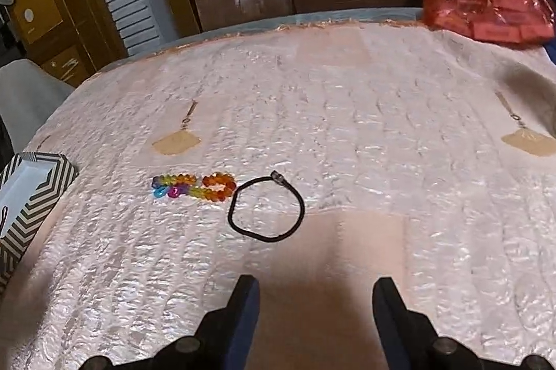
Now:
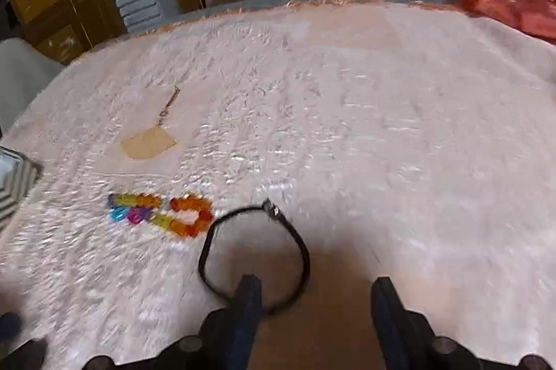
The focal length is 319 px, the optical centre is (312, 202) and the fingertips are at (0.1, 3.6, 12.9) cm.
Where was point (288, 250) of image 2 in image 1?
[289, 202]
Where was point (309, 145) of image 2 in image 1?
[301, 136]
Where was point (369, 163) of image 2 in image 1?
[344, 145]
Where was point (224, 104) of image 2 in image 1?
[235, 111]
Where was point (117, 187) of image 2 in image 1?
[156, 174]
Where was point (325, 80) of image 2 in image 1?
[312, 91]
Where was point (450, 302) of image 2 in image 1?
[399, 227]
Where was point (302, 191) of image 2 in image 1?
[297, 166]
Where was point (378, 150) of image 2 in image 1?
[351, 137]
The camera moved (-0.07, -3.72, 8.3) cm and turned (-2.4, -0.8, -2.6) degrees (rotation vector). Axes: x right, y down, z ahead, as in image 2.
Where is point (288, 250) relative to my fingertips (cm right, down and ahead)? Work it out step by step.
In image 1: (289, 202)
Lens distortion: small
Without the rotation = (289, 202) rotated by (2.4, 0.8, 2.6) degrees = (294, 188)
Parallax in y = 188 - 250 = -62 px
Pixels from centre = 188 - 202 = -14 px
Depth = (focal length × move down - pixels from centre × move ahead) / parallax = (319 × (-3.72) - (-14) × 8.3) / (-62) = (-1186.68 - (-116.2)) / (-62) = -1070.48 / (-62) = 17.3 cm
Right of the camera = (x - centre x) × depth / focal length = (288 - 312) × 17.3 / 319 = -1.3 cm
Down from the camera = (y - centre y) × depth / focal length = (250 - 202) × 17.3 / 319 = 2.6 cm
From the fingertips = (right, down, depth) - fingertips = (-1.3, 2.6, 17.3) - (0.1, 3.6, 12.9) = (-1.4, -1.0, 4.4) cm
Is that point where the fingertips would close? no
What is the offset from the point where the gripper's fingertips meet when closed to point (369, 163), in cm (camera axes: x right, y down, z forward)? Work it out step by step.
In image 1: (344, 145)
Lens distortion: too large to triangulate
Estimated depth ≈ 19.9 cm
Right of the camera = (x - centre x) × depth / focal length = (369 - 312) × 19.9 / 319 = 3.6 cm
Down from the camera = (y - centre y) × depth / focal length = (163 - 202) × 19.9 / 319 = -2.4 cm
From the fingertips = (right, down, depth) - fingertips = (3.6, -2.4, 19.9) - (0.1, 3.6, 12.9) = (3.5, -6.0, 7.0) cm
Is that point where the fingertips would close? no
